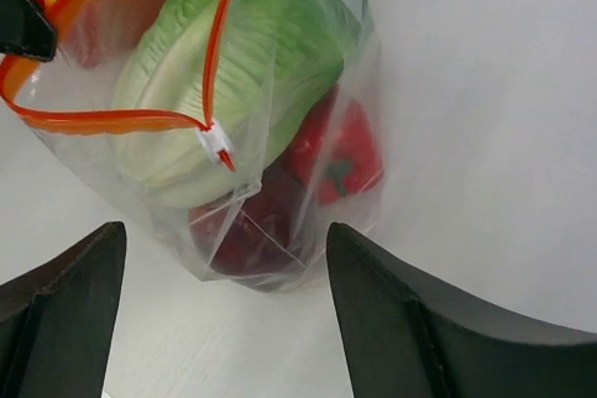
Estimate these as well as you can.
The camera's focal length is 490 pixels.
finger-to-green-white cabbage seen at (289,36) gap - 12.8 cm.
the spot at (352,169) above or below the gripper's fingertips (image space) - Above.
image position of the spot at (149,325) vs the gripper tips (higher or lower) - Lower.
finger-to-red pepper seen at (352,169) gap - 20.7 cm.
